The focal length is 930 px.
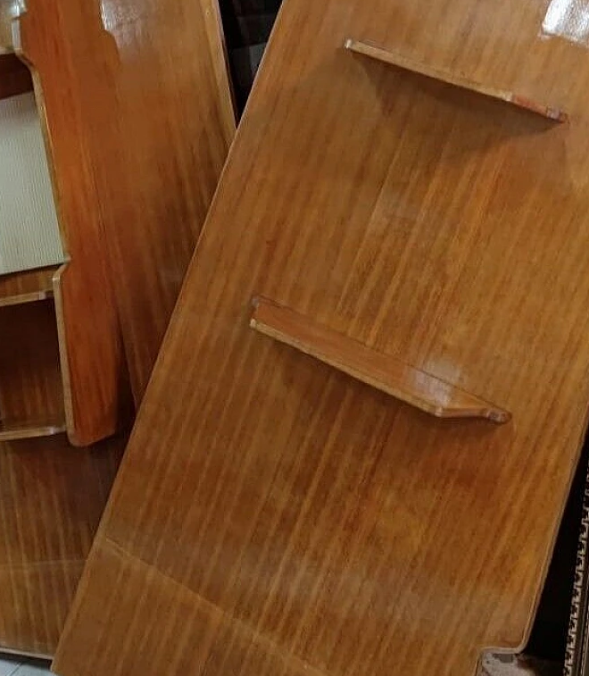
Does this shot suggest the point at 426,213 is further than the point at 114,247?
No

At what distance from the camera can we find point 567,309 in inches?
48.6

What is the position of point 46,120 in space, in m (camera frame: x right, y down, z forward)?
(-0.38, -0.33, 1.38)

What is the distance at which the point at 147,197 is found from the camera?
150 centimetres

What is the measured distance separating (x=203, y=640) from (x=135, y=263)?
24.0 inches

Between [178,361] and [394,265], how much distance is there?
38 cm

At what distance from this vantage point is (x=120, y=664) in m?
1.53

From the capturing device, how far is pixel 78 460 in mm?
1652

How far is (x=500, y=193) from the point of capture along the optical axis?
4.08 ft

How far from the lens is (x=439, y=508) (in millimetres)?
1324

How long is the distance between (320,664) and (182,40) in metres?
0.98

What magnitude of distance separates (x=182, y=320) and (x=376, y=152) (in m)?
0.39

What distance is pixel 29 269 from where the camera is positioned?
158 cm

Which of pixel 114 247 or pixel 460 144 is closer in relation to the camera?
pixel 460 144

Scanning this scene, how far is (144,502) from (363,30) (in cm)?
80

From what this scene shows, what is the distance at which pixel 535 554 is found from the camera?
1.28 m

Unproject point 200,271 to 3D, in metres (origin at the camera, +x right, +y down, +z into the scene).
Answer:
(-0.15, -0.10, 1.42)

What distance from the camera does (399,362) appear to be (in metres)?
1.31

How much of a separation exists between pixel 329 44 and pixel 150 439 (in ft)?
2.18

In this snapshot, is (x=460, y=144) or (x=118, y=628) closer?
(x=460, y=144)

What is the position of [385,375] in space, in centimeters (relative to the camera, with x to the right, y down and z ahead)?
(12, 5, 128)
